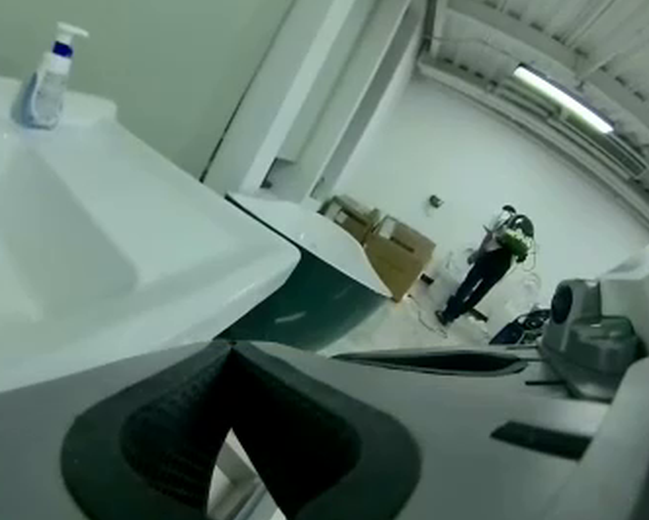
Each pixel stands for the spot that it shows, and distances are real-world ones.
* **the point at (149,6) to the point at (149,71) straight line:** 194 millimetres
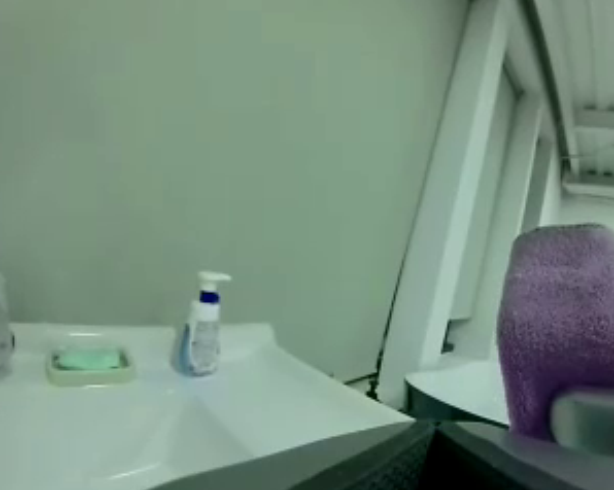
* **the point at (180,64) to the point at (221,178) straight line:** 267 millimetres
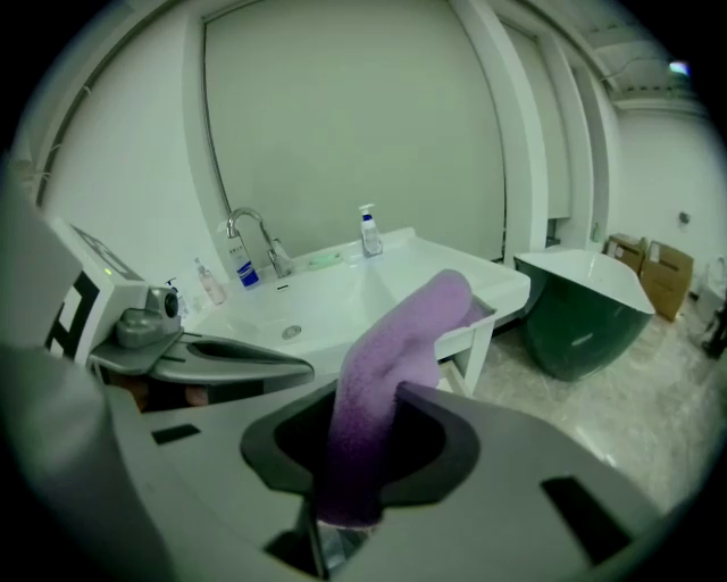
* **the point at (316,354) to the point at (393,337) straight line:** 140 millimetres
